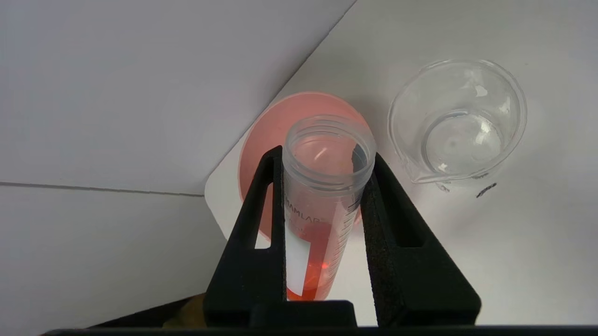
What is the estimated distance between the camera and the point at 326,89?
1.206 feet

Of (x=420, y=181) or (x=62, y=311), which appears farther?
(x=62, y=311)

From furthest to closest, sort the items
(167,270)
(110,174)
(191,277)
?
(191,277)
(167,270)
(110,174)

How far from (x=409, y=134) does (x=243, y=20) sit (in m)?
0.196

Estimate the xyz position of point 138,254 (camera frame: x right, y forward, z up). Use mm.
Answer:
(-265, 502, -148)

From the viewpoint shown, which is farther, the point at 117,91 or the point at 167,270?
the point at 167,270

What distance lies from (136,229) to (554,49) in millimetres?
537

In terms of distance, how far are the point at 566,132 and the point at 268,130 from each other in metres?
0.266

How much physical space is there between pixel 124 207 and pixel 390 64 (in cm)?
37.8

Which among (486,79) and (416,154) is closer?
(486,79)

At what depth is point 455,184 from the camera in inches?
11.17

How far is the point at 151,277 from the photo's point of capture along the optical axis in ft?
1.970

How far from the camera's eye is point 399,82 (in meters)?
0.323

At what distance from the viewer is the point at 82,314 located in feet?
1.804

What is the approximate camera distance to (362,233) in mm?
329

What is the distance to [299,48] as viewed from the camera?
1.202 feet

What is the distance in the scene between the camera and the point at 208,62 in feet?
1.013

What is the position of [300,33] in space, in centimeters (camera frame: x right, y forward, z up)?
(0.5, 35.1, 15.4)

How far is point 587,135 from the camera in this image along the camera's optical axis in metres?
0.239

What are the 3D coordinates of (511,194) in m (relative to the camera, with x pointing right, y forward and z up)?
(0.188, 0.260, -0.025)

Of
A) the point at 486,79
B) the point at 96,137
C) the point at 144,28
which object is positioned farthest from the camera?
the point at 96,137

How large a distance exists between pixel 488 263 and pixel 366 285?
11.6cm

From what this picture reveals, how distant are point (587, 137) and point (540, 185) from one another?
4.9cm
